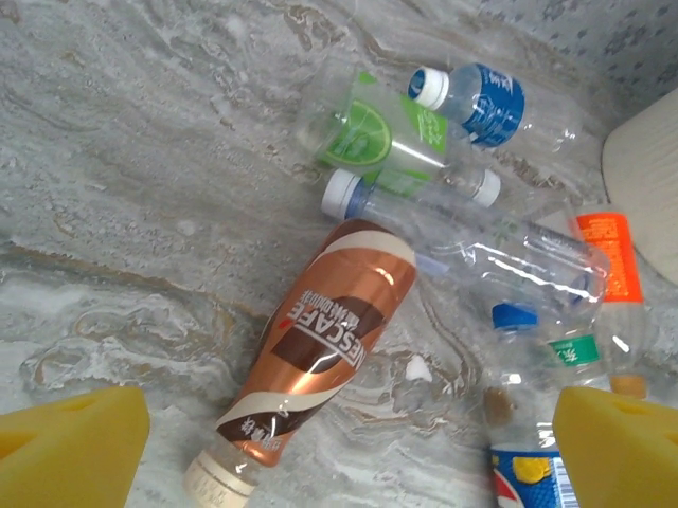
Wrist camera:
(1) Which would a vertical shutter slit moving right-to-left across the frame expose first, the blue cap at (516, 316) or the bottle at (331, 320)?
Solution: the blue cap
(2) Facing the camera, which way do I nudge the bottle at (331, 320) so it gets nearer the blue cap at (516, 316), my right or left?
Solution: left
